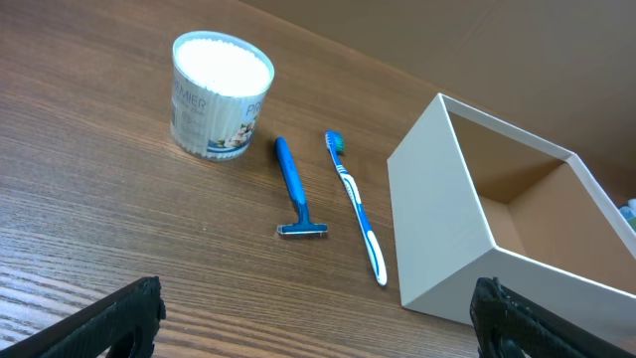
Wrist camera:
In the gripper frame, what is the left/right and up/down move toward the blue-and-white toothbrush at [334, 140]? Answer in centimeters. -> 1.7 right, 4.8 down
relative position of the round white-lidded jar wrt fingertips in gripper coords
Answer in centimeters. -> 7.5 left, 3.8 up, 19.5 forward
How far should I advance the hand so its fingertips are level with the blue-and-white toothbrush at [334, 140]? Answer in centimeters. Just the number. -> 27.4
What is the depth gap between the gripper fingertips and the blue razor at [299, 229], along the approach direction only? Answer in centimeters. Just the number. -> 15.1
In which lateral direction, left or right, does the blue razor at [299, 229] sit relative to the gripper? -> left
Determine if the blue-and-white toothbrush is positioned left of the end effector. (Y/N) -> N.
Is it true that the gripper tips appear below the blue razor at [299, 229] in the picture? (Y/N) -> Y.
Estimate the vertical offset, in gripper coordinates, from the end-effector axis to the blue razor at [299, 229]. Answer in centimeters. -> 8.2 down
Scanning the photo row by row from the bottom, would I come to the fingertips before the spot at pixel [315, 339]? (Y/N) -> N.
